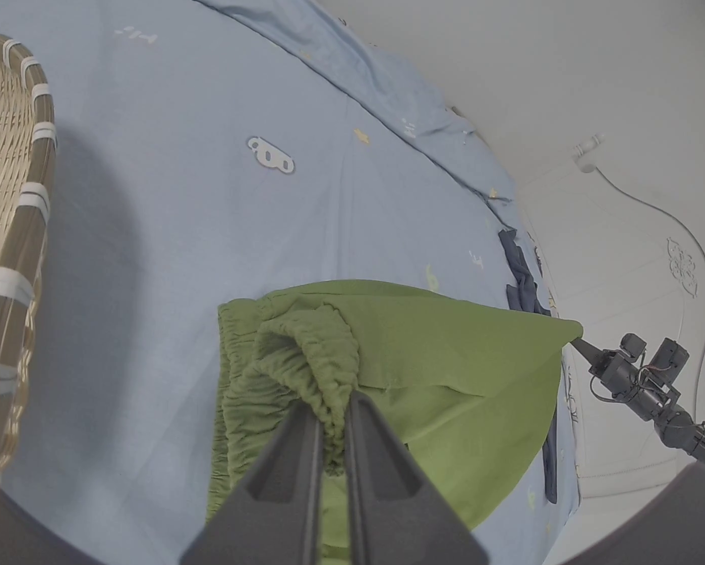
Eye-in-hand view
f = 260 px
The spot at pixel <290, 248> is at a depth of 8.0 in.
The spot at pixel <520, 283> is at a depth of 24.5 in.
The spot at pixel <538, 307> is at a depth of 25.6 in.
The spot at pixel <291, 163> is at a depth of 9.4 in.
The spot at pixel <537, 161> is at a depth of 45.5 in.
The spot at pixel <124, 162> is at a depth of 5.0 in.
